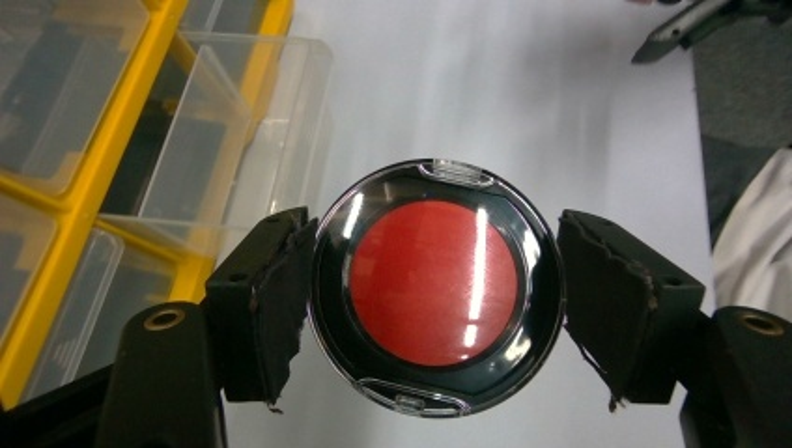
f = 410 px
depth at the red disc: 8.9 centimetres.
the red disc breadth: 3.7 centimetres.
